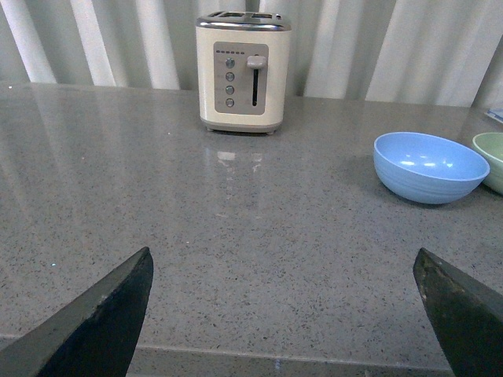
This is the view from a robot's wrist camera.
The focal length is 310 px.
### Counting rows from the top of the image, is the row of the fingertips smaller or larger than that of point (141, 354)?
smaller

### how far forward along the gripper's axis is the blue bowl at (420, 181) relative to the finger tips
22.8 cm

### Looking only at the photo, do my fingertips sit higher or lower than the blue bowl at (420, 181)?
lower

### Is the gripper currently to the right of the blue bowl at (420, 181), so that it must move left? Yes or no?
no

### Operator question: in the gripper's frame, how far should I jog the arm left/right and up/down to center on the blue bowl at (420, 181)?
17.9 cm to the right, 9.2 cm down

